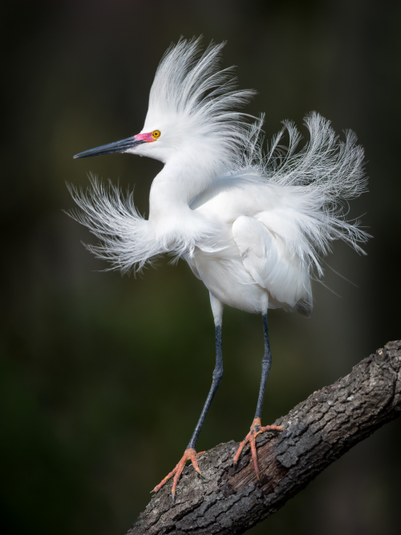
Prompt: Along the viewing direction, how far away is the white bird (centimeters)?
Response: By my estimate, the white bird is 96.0 cm from the camera.

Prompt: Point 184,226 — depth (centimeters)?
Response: The distance between the camera and point 184,226 comes out to 91.9 cm.

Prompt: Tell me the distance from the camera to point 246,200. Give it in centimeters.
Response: The z-distance from the camera to point 246,200 is 97.0 cm.

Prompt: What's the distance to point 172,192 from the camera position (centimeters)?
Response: In this image, the depth of point 172,192 is roughly 92.0 cm.

